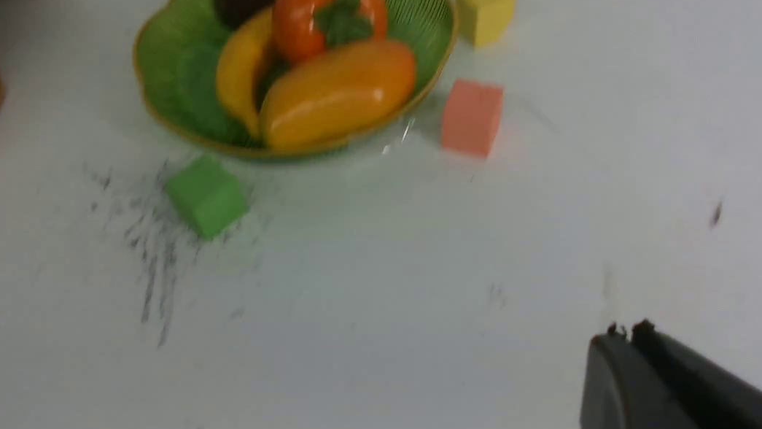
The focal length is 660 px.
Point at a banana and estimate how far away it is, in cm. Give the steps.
Position in the image: (247, 55)
Opposite edges: (217, 65), (265, 74)
Size in the image = √((265 − 217)² + (74 − 65)²) = 49 px
Physical size ≈ 3.6 cm
Distance = focal length × physical size ÷ size in the image = 660 × 3.6 ÷ 49 = 48.5 cm
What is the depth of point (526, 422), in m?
0.36
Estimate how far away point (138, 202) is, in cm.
48.1
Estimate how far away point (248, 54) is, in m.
0.50
